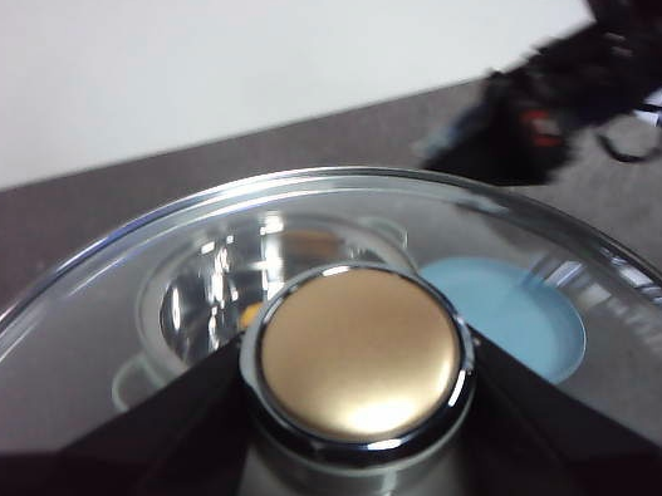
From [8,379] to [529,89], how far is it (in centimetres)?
33.3

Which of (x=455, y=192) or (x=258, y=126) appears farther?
(x=258, y=126)

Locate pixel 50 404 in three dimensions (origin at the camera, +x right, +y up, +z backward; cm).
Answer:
(-7.9, -4.5, -16.8)

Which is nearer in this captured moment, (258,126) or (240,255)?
(240,255)

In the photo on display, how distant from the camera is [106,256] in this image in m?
0.186

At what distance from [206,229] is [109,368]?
52 millimetres

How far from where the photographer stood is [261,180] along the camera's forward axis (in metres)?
0.201

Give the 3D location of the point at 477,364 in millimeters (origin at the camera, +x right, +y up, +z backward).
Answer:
(28, -22, -107)

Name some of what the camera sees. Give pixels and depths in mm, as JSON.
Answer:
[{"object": "knob", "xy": [363, 357], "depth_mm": 96}, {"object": "lid", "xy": [322, 289], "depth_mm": 107}]

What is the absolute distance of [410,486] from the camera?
98 millimetres

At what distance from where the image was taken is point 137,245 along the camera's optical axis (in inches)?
7.47

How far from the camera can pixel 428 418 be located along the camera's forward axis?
8.8cm

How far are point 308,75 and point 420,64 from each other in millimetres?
239

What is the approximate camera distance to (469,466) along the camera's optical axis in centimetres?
10.9

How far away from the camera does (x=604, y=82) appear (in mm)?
360

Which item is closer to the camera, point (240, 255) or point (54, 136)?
point (240, 255)

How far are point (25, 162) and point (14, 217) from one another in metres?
0.097

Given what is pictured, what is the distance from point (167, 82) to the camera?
2.810 ft
